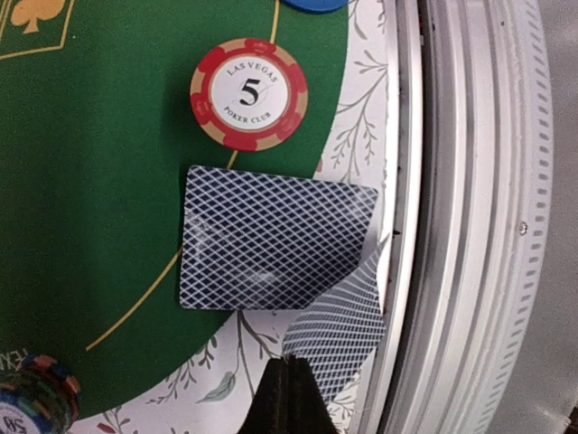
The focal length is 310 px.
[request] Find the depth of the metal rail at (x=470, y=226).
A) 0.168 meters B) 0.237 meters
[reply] A)
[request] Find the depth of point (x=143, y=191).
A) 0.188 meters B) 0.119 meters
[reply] B)
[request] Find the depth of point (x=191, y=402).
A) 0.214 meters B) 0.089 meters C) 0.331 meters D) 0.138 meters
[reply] D)
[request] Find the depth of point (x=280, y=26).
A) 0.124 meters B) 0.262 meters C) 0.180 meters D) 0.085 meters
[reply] A)
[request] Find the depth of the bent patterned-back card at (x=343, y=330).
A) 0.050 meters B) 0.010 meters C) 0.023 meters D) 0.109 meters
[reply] D)
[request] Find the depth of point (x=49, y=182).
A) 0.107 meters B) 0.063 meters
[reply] A)
